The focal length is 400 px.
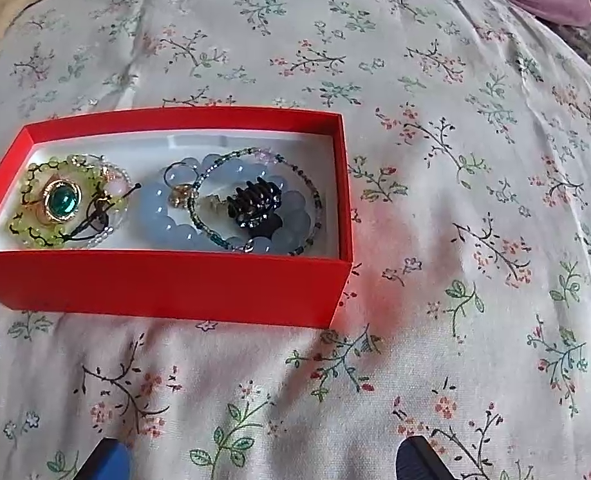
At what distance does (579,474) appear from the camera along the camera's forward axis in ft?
0.456

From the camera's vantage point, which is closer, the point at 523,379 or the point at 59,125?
the point at 523,379

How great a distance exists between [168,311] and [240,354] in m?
0.039

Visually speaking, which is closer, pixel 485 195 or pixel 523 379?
pixel 523 379

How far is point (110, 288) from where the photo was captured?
0.158 metres

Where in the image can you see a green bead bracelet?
[24, 219]

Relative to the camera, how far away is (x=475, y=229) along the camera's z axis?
222mm

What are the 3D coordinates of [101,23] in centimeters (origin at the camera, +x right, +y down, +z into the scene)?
(-17.8, -22.7, 31.7)

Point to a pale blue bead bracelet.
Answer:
(159, 212)

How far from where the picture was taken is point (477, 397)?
0.161m

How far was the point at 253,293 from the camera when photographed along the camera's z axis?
6.29 inches

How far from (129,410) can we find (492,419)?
16.9cm

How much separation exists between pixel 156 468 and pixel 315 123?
0.179 meters

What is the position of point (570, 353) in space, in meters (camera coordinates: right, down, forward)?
(0.157, 0.052, 0.179)

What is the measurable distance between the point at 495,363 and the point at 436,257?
2.55 inches

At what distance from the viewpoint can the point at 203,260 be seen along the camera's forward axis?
0.141m

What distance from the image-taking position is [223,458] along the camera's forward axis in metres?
0.146

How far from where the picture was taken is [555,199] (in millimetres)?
246

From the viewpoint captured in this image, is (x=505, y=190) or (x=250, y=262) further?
(x=505, y=190)

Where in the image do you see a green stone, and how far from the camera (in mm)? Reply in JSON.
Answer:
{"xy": [61, 200], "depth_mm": 168}

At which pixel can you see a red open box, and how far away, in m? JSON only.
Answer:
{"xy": [159, 286], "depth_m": 0.157}

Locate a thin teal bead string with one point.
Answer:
[197, 219]
